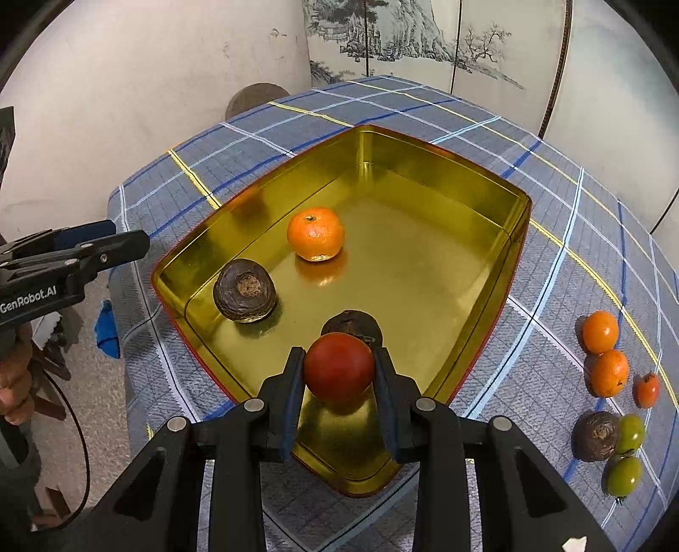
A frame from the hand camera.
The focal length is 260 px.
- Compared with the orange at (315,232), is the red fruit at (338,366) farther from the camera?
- no
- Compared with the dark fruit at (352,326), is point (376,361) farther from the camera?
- no
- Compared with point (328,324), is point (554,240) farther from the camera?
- yes
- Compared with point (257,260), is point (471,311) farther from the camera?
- no
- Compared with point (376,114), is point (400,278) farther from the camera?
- no
